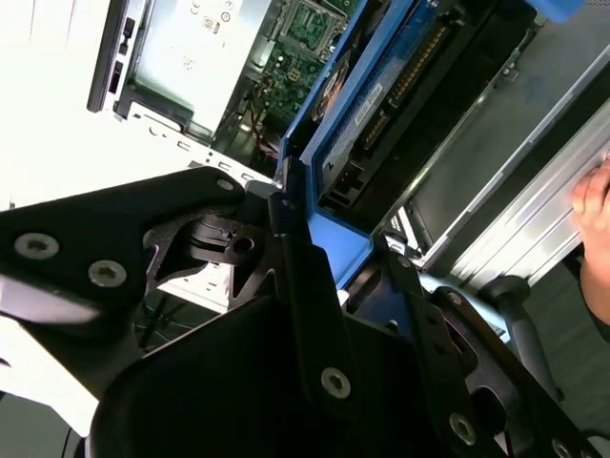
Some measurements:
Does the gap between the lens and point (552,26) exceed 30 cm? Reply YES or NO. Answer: YES
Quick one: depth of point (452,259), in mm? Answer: That's 369 mm.
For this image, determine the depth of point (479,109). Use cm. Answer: About 44.9 cm.
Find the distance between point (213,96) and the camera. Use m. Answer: Estimated at 0.312 m.
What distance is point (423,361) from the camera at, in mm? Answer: It's 82 mm away.
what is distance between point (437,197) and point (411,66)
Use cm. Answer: Close to 34.3 cm.
